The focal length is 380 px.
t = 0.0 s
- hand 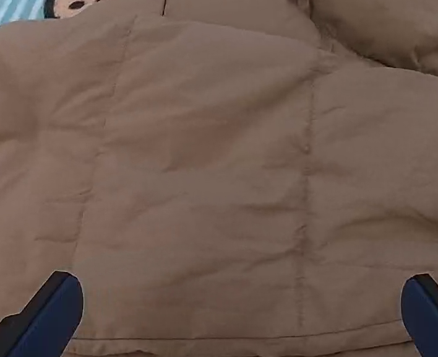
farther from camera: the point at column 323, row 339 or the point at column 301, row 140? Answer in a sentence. I think the point at column 301, row 140.
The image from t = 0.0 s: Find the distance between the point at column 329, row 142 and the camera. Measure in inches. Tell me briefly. Roughly 6.9 inches.
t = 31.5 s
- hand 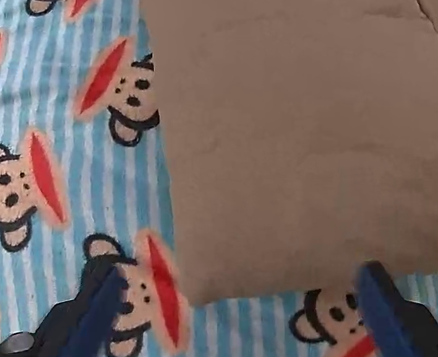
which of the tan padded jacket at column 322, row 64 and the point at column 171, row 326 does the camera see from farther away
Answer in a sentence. The point at column 171, row 326 sits farther back.
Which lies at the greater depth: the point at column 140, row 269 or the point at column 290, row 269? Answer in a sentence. It would be the point at column 140, row 269.
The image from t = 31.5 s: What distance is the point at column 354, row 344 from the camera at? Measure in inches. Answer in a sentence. The depth is 9.1 inches.
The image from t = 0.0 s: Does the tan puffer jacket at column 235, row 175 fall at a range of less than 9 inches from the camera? yes
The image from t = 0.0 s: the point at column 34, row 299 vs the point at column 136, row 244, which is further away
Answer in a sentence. It's the point at column 136, row 244.
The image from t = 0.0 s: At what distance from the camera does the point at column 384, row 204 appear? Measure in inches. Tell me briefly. Roughly 6.6 inches.
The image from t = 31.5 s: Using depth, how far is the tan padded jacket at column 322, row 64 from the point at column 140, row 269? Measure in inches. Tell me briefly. approx 6.4 inches
